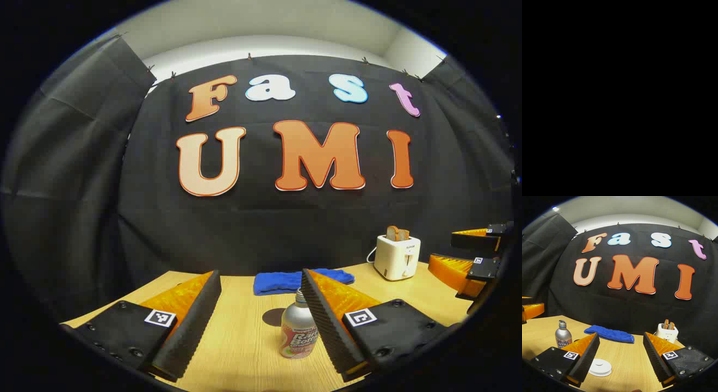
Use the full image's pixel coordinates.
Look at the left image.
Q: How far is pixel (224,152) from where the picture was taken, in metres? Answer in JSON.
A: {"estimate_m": 0.671}
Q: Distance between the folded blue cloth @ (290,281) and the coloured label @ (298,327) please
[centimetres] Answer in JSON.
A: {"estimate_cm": 38.3}
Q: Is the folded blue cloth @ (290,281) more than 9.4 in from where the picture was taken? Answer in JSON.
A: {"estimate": true}
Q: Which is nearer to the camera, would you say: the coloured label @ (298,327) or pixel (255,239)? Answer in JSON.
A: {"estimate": "coloured label @ (298,327)"}
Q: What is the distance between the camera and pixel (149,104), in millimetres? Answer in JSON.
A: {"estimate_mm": 790}
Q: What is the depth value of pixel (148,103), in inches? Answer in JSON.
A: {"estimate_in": 31.2}
